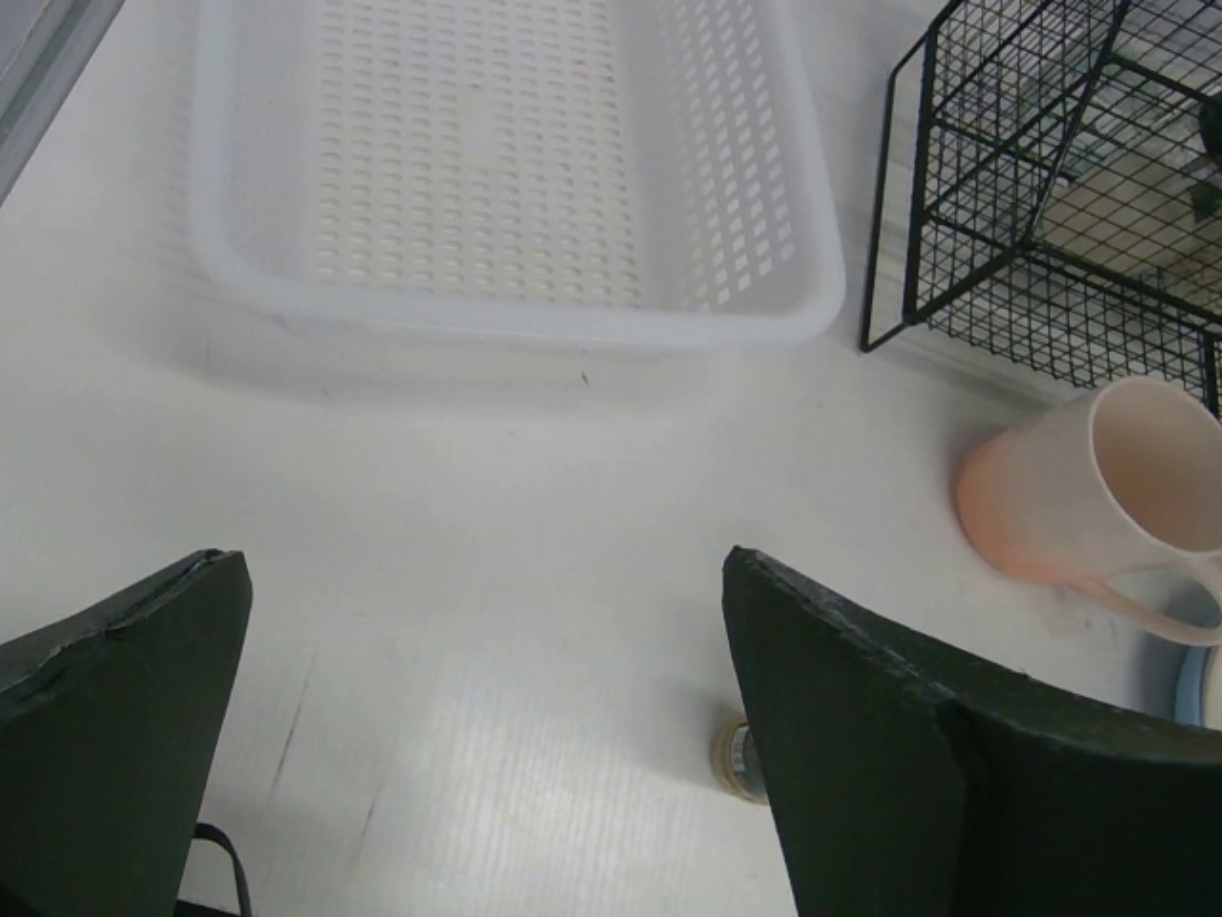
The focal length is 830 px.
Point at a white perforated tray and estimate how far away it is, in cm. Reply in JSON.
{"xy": [493, 167], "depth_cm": 45.1}
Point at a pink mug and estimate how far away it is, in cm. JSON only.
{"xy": [1100, 491], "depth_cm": 36.3}
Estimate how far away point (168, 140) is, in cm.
42.1
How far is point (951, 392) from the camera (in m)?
0.474
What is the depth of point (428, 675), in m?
0.361
